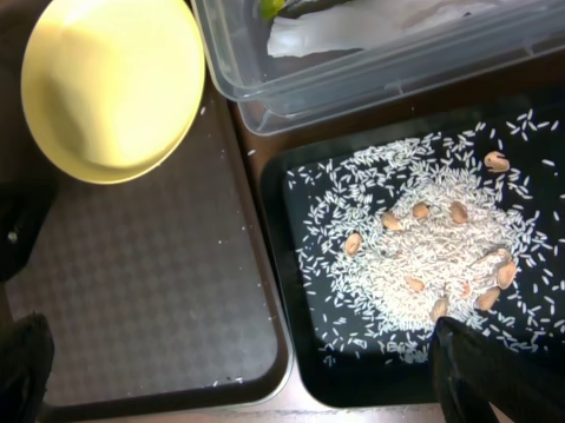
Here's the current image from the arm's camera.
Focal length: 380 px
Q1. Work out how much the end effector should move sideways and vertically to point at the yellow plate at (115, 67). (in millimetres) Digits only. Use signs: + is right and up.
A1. -113, 44

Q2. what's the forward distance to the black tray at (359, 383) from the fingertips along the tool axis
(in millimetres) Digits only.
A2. 140

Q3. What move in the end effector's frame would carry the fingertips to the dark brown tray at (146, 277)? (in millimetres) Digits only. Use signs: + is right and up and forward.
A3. -83, -130, 219

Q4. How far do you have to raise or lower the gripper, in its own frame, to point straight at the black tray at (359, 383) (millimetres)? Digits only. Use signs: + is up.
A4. -173

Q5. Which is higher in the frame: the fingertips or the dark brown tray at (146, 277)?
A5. the dark brown tray at (146, 277)

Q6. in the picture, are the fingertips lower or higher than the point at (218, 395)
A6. higher

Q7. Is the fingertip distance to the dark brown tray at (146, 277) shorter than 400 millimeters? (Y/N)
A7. Y

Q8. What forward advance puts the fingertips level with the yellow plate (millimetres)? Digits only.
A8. 298

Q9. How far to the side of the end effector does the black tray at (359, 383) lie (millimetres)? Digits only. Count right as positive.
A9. 94

